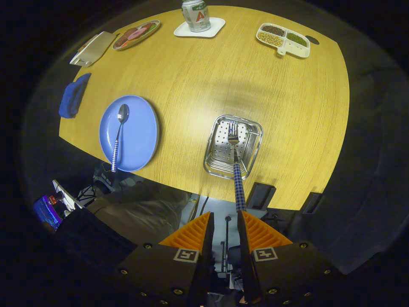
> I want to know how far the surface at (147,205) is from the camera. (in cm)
Close to 44.1 centimetres.
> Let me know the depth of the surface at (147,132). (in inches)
Estimated at 12.5 inches.
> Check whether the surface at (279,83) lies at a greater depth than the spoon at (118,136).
no
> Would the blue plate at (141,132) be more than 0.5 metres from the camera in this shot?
no
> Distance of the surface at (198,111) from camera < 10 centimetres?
no
